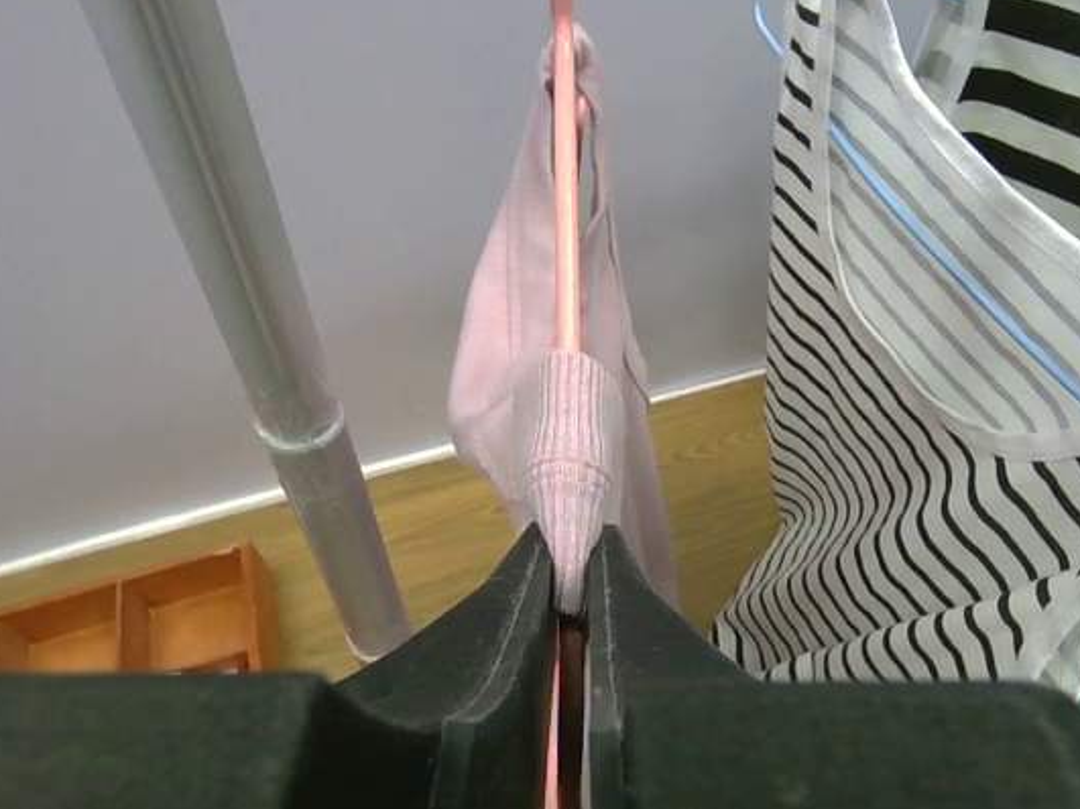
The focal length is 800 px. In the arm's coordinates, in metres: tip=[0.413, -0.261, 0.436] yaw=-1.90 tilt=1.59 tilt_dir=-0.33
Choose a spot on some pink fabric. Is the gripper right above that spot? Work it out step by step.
Pink fabric: pixel (548, 421)
Going straight down, the gripper lands at: (575, 543)
Gap right in the picture ≈ -0.005 m
Gap up in the picture ≈ 0.009 m
Picture right, in the arm's axes = (cos(yaw), sin(yaw)) = (cos(-1.90), sin(-1.90)) = (-0.323, -0.946)
Picture up, in the arm's axes = (-sin(yaw), cos(yaw)) = (0.946, -0.323)
Move = gap right × picture right + gap up × picture up = -0.005 × (-0.323, -0.946) + 0.009 × (0.946, -0.323) = (0.010, 0.002) m
Target = tip + move = (0.413, -0.261) + (0.010, 0.002) = (0.423, -0.259) m
Distance to move = √(0.010² + 0.002²) = 0.010 m
Lined up (within 0.02 m)? 0.010 < 0.02, so yes
